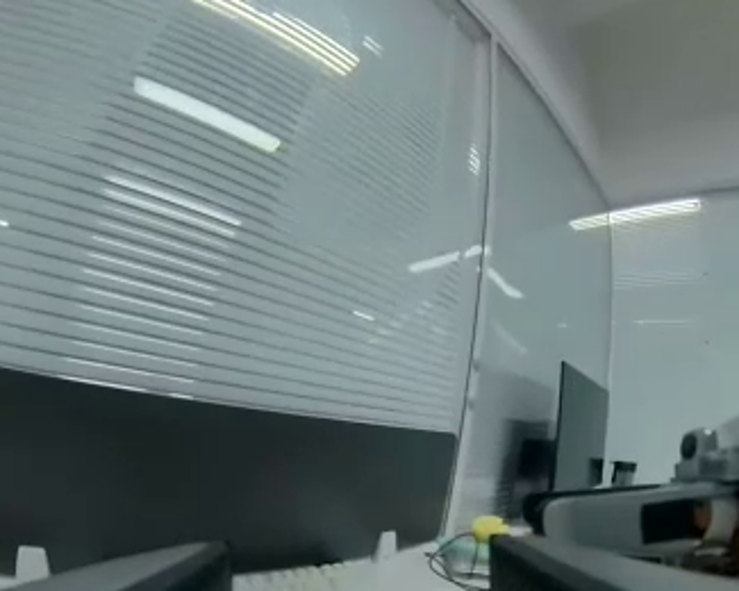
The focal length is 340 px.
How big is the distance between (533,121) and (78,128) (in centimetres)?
138.7

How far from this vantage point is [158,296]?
39.2cm

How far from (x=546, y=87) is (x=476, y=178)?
0.94 m

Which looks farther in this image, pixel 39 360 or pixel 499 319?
pixel 499 319

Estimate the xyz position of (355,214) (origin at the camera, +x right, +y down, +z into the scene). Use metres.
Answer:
(-0.023, -0.143, 0.614)

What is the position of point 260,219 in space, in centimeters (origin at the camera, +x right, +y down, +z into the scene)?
(-15.8, -11.5, 49.9)

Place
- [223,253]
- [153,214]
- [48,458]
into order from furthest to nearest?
[223,253]
[153,214]
[48,458]

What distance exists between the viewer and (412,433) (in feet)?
1.87

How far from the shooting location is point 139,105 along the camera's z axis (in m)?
0.41

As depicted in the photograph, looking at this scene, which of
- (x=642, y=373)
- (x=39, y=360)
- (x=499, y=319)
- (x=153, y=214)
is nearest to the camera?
(x=39, y=360)

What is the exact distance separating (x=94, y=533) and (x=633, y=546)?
478 millimetres

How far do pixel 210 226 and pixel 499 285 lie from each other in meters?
0.71

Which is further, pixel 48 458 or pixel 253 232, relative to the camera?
pixel 253 232

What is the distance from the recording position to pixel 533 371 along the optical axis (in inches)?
38.88

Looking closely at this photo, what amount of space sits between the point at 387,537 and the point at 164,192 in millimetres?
645

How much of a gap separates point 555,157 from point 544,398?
98.3 cm

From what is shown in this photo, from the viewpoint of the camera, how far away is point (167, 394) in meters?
0.38

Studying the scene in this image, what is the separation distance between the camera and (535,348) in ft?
3.30

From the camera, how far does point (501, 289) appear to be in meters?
0.90

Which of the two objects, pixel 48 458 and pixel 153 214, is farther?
pixel 153 214

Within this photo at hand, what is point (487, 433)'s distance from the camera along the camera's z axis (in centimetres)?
79.4

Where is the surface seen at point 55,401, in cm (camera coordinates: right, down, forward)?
(-32.4, 9.1, 26.5)

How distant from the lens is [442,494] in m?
0.61
